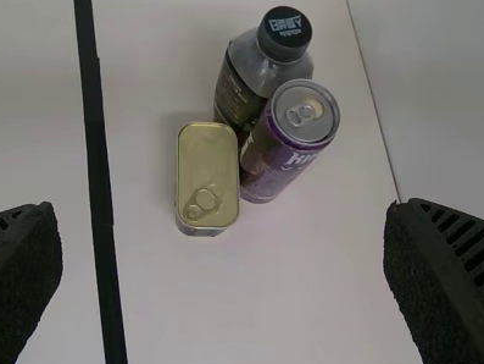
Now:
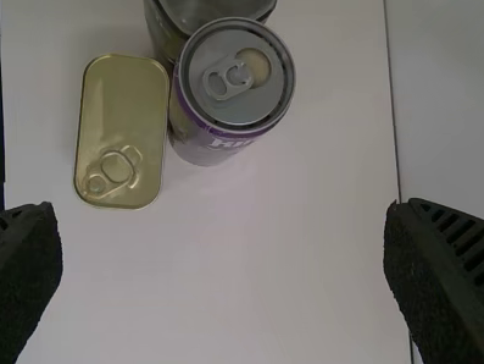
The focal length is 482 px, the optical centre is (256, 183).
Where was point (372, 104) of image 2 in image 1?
[373, 153]
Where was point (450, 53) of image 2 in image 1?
[424, 105]
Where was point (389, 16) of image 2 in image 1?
[374, 92]
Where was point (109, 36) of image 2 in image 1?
[181, 117]
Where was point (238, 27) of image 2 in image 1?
[302, 85]
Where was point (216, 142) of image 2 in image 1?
[292, 158]
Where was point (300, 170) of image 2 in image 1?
[329, 203]
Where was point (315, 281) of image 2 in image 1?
[352, 286]
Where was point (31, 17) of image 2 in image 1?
[125, 108]
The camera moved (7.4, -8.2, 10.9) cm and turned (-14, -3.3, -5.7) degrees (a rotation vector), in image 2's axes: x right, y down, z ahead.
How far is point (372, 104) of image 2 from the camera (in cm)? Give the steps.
In image 1: (373, 153)
Lens distortion: small
With the camera's turn undone = (373, 153) rotated by (14, 3.3, 5.7) degrees = (417, 43)
Shift in y = 43 - 104 = -61 px
Pixels from centre = 43 - 183 = -140 px
Depth = (focal length * move down - pixels from centre * move ahead) / shift = (482 * (-8.2) - (-140) * 10.9) / (-61) = (-3952.4 - (-1526)) / (-61) = -2426.4 / (-61) = 39.8 cm
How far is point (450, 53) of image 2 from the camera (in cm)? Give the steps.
In image 1: (424, 105)
Lens distortion: small
With the camera's turn undone = (424, 105) rotated by (14, 3.3, 5.7) degrees = (483, -6)
Shift in y = -6 - 53 = -59 px
Pixels from centre = -6 - 183 = -189 px
Depth = (focal length * move down - pixels from centre * move ahead) / shift = (482 * (-8.2) - (-189) * 10.9) / (-59) = (-3952.4 - (-2060.1)) / (-59) = -1892.3 / (-59) = 32.1 cm
